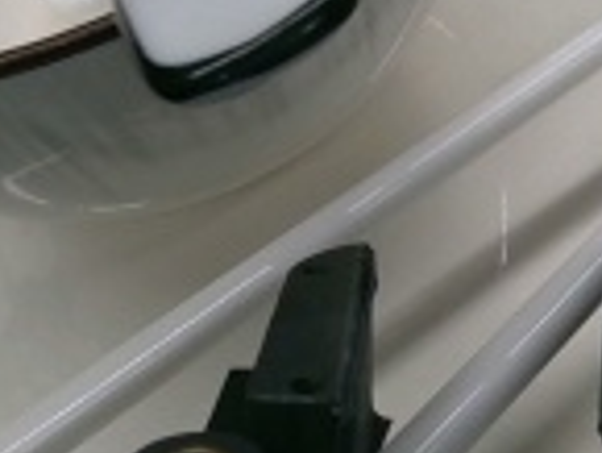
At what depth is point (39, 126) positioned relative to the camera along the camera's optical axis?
0.103m

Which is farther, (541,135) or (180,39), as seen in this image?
(541,135)

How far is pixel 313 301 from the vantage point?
89mm

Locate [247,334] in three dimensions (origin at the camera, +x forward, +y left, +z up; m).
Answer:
(0.141, 0.008, -0.017)

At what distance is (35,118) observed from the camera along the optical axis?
0.101 metres

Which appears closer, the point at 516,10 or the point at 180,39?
the point at 180,39

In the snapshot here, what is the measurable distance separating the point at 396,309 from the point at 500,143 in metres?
0.035

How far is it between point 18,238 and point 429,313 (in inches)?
3.08

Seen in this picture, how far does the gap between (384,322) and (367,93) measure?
3.7 centimetres

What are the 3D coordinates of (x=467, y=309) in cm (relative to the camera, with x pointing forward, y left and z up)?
(13.9, -2.6, -1.3)

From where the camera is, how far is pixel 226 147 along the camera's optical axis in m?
0.114

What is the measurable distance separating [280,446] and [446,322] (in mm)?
71

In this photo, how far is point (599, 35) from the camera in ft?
0.499

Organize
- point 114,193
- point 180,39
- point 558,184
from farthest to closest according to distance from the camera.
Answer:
point 558,184 > point 114,193 > point 180,39

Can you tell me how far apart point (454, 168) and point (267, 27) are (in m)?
0.091

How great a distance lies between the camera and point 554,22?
16.1 centimetres

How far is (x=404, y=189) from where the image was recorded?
0.152 metres

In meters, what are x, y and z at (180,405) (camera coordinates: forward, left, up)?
(0.137, 0.018, -0.027)

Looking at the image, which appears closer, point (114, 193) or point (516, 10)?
point (114, 193)

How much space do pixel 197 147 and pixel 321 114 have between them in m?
0.019

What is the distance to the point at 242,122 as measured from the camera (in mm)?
111

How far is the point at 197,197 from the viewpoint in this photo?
12.8 centimetres

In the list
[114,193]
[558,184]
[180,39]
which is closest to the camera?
[180,39]
